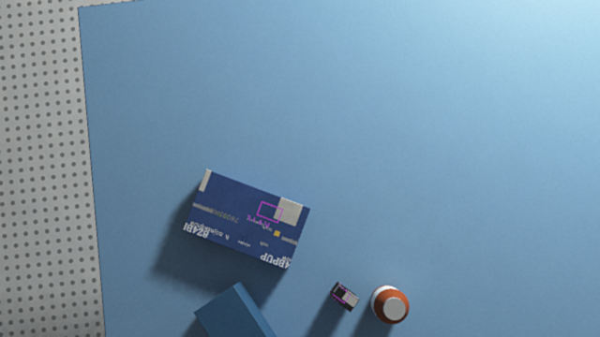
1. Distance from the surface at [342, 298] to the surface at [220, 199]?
approx. 24.3 cm
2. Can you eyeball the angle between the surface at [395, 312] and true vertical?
approx. 90 degrees
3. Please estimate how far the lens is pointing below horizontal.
approx. 84 degrees
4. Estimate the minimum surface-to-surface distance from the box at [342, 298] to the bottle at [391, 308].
approx. 2.4 cm
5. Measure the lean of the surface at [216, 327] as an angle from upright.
approx. 90 degrees
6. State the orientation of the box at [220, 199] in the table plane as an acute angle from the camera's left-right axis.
approx. 21 degrees
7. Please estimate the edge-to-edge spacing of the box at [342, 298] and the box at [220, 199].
approx. 7.3 cm
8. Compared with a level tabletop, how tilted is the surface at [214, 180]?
approx. 0 degrees
